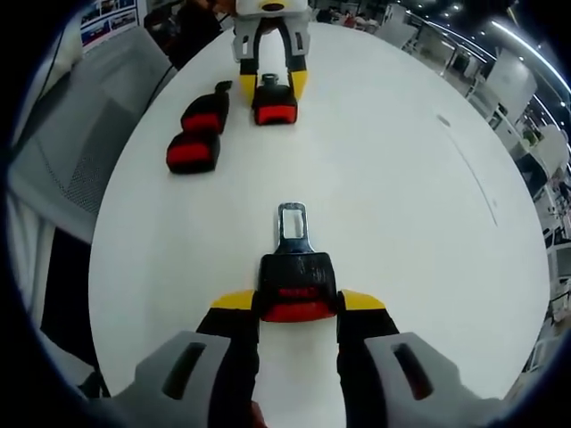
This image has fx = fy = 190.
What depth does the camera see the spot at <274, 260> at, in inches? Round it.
5
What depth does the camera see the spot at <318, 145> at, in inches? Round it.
8
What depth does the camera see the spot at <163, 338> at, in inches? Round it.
4
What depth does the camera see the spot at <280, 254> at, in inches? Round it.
5
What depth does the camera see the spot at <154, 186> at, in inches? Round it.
7
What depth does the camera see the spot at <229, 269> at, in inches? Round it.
6
